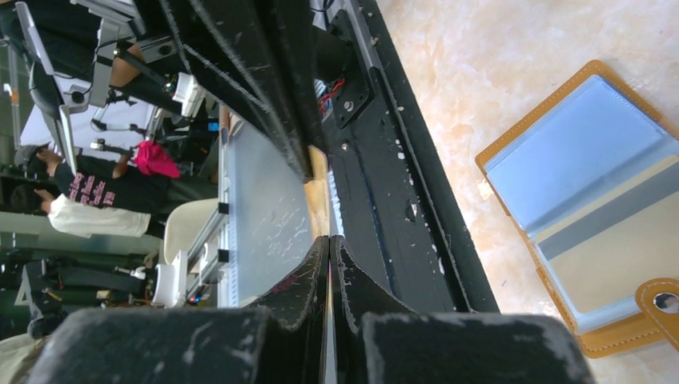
the surface at 54,114 distance from lens: 58 centimeters
the surface at 26,126 depth estimate: 292 centimeters
the surface at 502,49 distance from viewpoint: 29 centimeters
depth separation the surface at 614,259 to the surface at 411,41: 20 centimeters
the surface at 546,66/the surface at 432,146 farther from lens: the surface at 432,146
